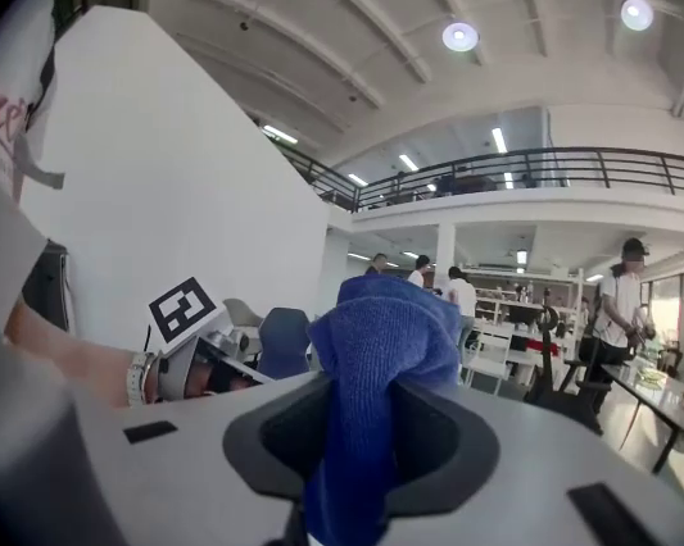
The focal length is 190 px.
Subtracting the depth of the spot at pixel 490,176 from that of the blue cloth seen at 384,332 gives -2.69 m.
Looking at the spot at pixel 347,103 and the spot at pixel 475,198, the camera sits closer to the spot at pixel 475,198.
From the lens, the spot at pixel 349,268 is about 6.35 m away.
